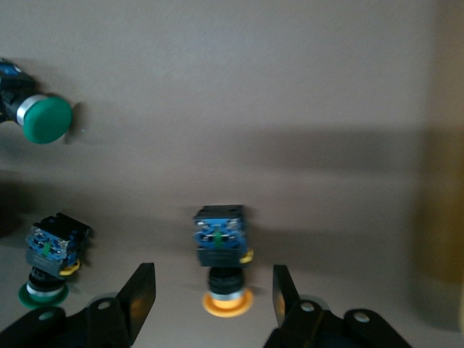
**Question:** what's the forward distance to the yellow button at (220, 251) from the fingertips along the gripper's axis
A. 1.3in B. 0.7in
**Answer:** A

